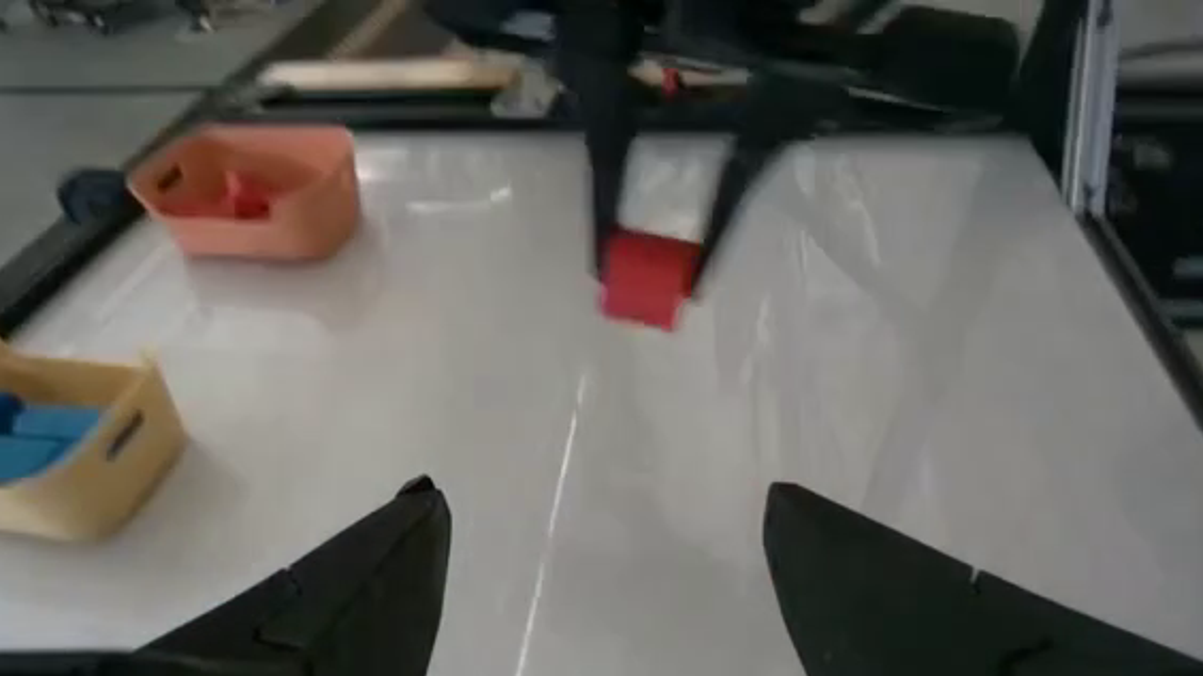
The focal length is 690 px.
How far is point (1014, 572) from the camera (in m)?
0.295
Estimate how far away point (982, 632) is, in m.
0.062
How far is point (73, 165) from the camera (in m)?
2.516
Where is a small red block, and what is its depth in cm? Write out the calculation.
Position in the image: (649, 265)
Edge pixels: (637, 321), (655, 235)
Apparent span = √((655 − 637)² + (321 − 235)²) = 88 px
Real span ≈ 3.0 cm
Depth = focal length × real span ÷ apparent span = 690 × 3.0 ÷ 88 = 23.5 cm
